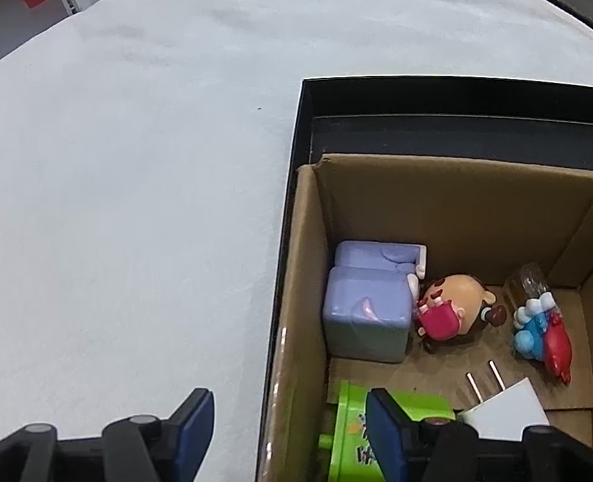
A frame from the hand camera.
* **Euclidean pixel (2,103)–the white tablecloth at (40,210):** 208 mm.
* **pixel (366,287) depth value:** 199 mm.
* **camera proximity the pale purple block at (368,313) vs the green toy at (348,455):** The green toy.
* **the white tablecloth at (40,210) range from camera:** 335 mm.
